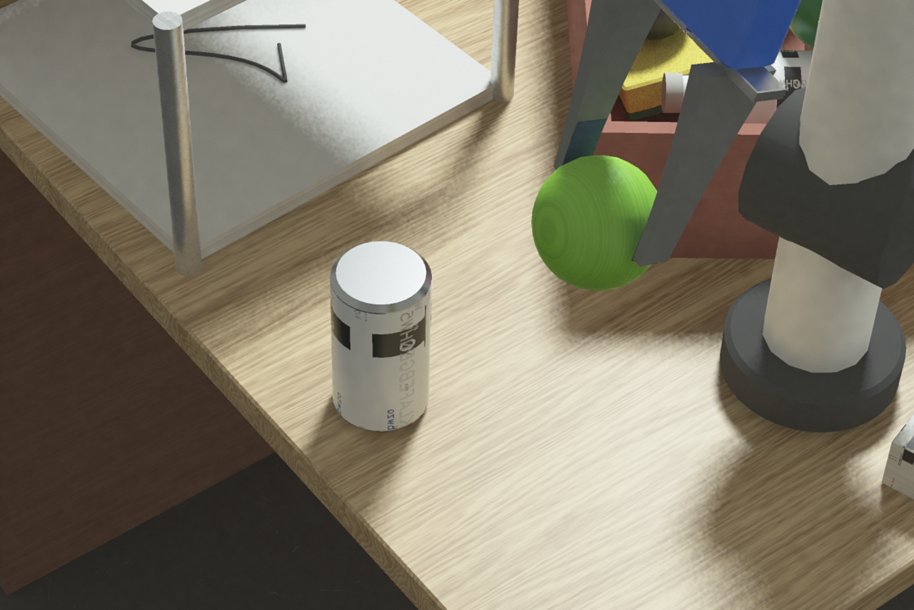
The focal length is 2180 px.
please estimate depth for the can near (380, 335)
I need it in centimetres.
140

please estimate depth for the surface at (828, 275)
I need it in centimetres.
141

please estimate depth for the surface at (878, 581)
I need it in centimetres.
139

please estimate depth for the surface at (631, 262)
I need it in centimetres.
107

please estimate depth for the surface at (423, 543)
I need it in centimetres.
141

please estimate depth for the surface at (759, 231)
I need it in centimetres.
158

Let me know the depth of the surface at (66, 426). I need it in centimetres.
220

